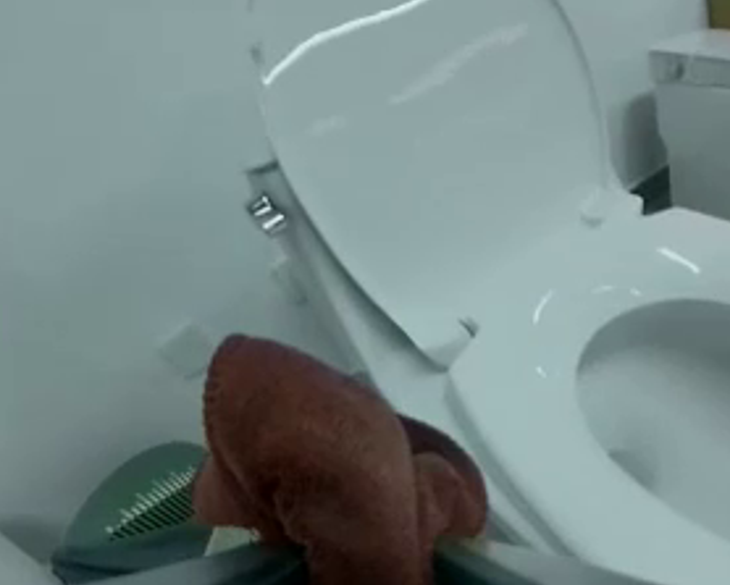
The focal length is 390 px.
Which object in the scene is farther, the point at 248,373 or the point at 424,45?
the point at 424,45

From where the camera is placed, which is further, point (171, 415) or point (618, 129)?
point (618, 129)

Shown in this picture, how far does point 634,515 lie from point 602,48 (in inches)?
42.24

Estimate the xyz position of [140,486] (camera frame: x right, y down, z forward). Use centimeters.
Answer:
(-40.1, 33.2, 59.4)

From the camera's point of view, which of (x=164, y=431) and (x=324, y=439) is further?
(x=164, y=431)

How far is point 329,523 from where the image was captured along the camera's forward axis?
84mm

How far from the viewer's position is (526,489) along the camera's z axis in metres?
0.211

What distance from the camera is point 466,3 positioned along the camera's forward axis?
1.135 feet

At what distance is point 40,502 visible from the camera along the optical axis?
647mm

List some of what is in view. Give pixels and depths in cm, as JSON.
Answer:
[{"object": "toilet", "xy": [426, 98], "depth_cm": 35.2}, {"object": "cloth", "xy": [337, 544], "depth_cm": 8.2}]

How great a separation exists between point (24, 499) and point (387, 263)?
3.024 ft

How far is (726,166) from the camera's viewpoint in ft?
2.356

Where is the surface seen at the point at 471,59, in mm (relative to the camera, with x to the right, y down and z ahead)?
(101, -230, 358)

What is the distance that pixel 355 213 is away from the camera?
0.345 meters

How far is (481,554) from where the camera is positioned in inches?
3.21

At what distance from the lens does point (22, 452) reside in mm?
605

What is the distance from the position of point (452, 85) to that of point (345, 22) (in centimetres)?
11.3

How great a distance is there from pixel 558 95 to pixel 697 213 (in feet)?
0.629
